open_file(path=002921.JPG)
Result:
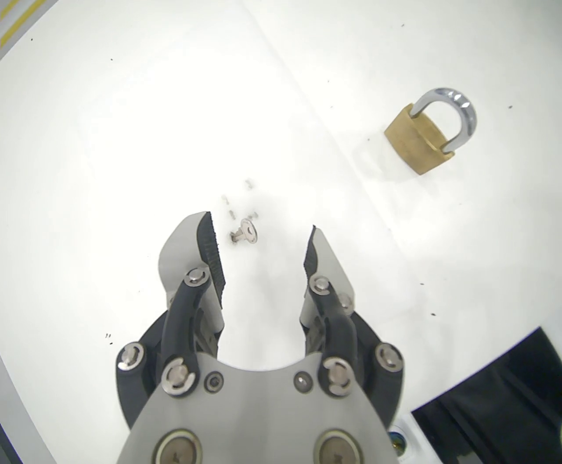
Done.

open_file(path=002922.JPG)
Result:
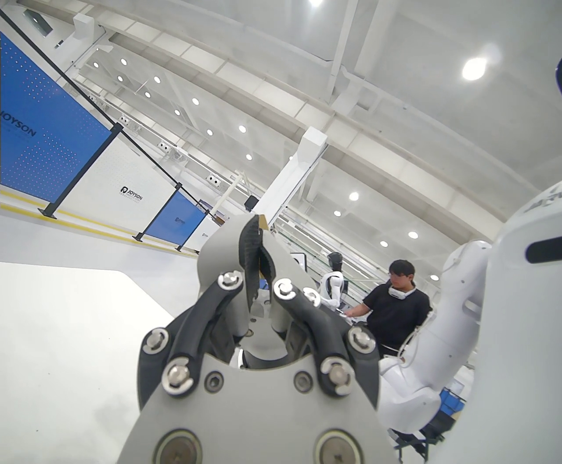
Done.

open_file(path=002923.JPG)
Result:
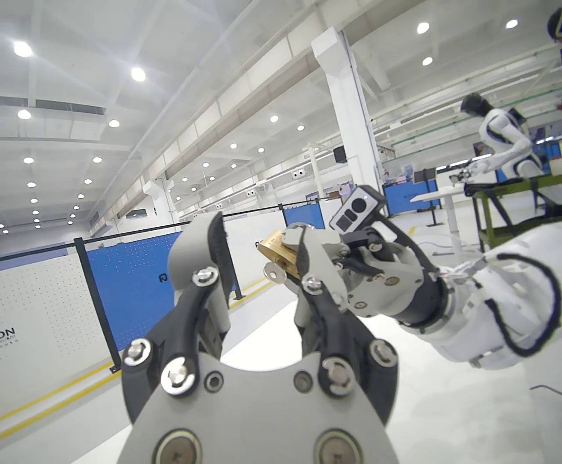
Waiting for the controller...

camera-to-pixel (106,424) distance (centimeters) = 110.2
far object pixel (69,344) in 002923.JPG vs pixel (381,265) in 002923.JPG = pixel (69,344) in 002923.JPG
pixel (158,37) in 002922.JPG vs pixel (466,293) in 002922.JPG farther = pixel (158,37) in 002922.JPG
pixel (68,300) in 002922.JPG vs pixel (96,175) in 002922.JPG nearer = pixel (68,300) in 002922.JPG
